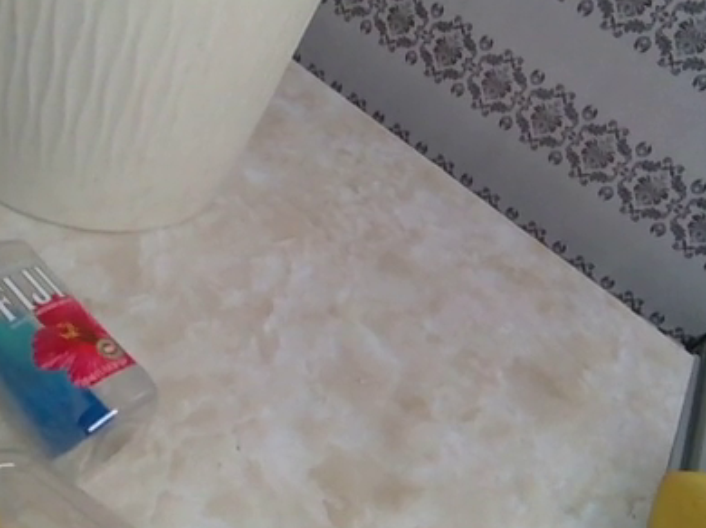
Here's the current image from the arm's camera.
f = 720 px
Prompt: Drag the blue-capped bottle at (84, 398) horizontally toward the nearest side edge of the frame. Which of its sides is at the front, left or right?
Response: left

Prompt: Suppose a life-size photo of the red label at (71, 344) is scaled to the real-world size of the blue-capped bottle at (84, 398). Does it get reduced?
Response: no

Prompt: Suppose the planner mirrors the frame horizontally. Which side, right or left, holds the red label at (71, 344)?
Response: right

